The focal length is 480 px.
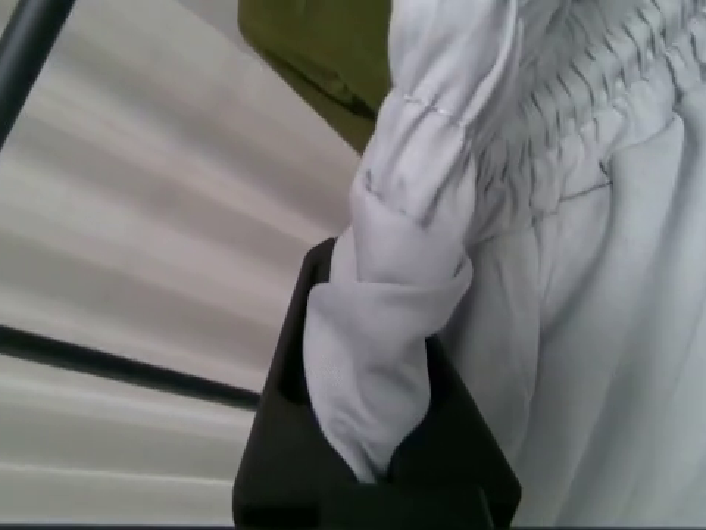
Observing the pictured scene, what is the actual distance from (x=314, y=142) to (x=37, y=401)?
82.1 centimetres

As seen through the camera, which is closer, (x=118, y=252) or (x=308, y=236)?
(x=118, y=252)

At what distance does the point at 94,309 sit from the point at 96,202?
23.1 cm

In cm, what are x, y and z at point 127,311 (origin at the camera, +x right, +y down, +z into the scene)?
(-48.4, 10.0, 97.8)

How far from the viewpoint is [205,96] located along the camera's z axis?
883 millimetres

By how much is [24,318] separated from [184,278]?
32.1 centimetres

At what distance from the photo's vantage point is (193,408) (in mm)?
1184

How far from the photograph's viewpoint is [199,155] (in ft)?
3.032

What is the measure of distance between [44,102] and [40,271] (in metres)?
0.316

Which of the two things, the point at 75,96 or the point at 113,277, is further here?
the point at 113,277

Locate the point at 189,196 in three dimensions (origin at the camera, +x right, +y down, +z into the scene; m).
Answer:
(-0.336, -0.140, 0.949)

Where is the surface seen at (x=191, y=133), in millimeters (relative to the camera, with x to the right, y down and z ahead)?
(-313, -255, 899)

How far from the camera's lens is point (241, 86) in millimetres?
911

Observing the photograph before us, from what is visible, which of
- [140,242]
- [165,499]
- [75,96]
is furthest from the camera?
[165,499]

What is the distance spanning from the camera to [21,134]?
2.413ft

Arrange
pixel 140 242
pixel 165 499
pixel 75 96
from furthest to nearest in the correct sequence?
pixel 165 499 > pixel 140 242 > pixel 75 96

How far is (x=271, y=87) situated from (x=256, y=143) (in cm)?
11.6

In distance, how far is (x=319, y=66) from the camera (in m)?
0.504

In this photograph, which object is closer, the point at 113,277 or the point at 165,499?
the point at 113,277

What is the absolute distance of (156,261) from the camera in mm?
972

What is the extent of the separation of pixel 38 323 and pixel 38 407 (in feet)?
0.747

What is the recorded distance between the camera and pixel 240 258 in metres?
1.085

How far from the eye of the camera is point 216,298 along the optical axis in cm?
109.8
